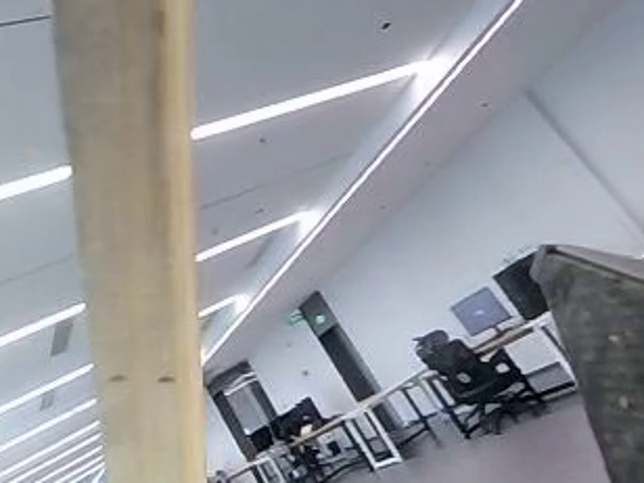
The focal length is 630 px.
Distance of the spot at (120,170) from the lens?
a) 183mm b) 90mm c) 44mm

b)

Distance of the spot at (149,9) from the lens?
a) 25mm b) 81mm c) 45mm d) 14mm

b)

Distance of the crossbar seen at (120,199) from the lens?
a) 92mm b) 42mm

a)

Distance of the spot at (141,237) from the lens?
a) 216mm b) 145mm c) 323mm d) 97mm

d)

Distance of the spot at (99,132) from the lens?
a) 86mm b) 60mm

a)

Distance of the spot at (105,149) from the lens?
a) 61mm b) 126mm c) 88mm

c)

